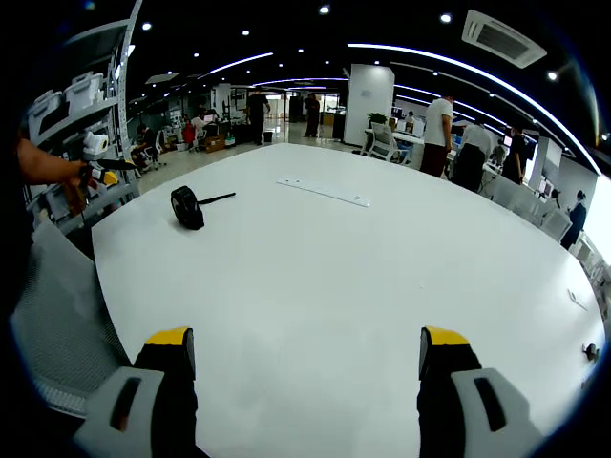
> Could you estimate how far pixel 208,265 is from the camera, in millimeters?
~319 mm
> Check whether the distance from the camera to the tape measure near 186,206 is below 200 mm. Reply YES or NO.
NO
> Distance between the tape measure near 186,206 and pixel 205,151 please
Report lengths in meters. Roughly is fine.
~4.81 m
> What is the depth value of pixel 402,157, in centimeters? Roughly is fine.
~264 cm
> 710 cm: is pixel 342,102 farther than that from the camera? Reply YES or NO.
NO
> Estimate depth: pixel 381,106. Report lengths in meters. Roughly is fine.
~4.39 m
